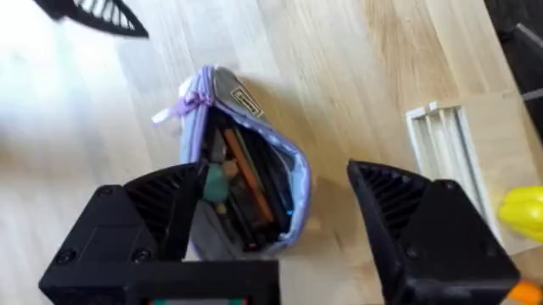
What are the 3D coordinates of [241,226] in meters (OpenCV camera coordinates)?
(-0.037, 0.087, 0.342)

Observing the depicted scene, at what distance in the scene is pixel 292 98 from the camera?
1.307 ft

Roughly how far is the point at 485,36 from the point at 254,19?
329 millimetres

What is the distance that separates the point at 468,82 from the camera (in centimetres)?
42.9

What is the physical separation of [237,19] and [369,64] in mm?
183

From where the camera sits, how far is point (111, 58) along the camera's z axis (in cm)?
37.7

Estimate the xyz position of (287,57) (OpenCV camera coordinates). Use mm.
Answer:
(16, -118, 403)

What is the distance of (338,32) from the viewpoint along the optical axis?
41.5 cm

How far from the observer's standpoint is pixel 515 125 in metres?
0.368

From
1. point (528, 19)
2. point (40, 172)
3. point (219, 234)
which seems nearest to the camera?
point (219, 234)

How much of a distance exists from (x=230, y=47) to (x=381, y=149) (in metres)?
0.235

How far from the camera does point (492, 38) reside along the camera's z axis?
1.449ft

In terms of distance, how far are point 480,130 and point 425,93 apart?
0.087 meters

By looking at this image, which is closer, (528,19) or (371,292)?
(371,292)

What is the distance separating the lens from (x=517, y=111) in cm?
37.4

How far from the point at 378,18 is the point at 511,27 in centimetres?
120.6

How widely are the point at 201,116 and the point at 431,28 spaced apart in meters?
0.348

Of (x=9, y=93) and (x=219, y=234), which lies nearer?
(x=219, y=234)

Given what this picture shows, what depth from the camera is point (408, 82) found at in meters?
0.419

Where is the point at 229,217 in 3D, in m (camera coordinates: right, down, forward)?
(-0.051, 0.077, 0.344)

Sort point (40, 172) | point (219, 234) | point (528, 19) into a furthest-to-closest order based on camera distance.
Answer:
point (528, 19) → point (40, 172) → point (219, 234)

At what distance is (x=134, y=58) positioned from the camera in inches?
14.98

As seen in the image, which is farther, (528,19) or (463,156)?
(528,19)
